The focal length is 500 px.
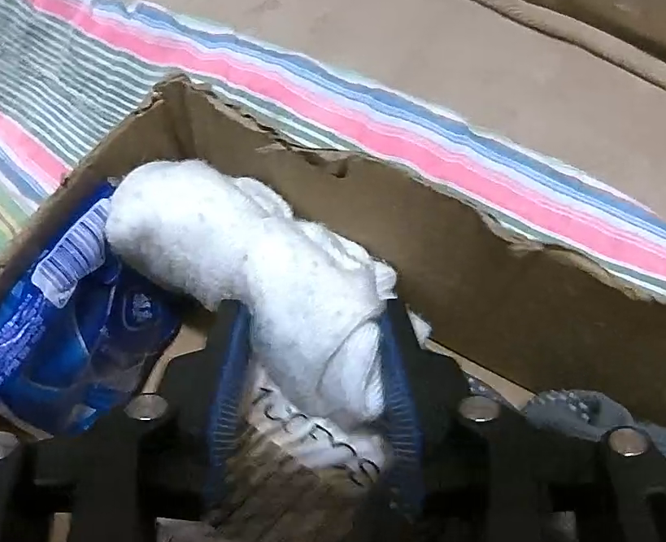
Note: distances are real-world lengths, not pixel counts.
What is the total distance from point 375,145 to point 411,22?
0.444ft

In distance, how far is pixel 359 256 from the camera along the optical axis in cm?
13.2

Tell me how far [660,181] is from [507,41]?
124 mm

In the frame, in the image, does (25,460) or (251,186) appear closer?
(25,460)

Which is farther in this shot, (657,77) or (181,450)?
(657,77)

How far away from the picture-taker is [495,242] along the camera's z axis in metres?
0.109

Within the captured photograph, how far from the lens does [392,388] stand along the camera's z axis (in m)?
0.097

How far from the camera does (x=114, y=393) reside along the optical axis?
5.62 inches

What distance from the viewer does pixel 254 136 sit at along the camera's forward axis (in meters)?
0.129

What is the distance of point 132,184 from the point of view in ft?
0.409

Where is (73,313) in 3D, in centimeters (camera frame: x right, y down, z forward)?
(-6.7, 1.3, 11.8)

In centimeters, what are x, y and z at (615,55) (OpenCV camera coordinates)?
(17.7, -12.4, 25.2)

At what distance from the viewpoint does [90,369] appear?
130 millimetres

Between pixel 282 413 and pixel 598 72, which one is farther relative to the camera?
pixel 598 72

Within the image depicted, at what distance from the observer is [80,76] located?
8.90 inches

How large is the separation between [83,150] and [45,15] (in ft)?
0.310

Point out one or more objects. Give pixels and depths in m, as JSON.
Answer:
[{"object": "cardboard box", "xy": [481, 267], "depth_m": 0.118}, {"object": "white sock roll", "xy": [270, 267], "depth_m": 0.116}]

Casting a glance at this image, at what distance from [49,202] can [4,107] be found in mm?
181
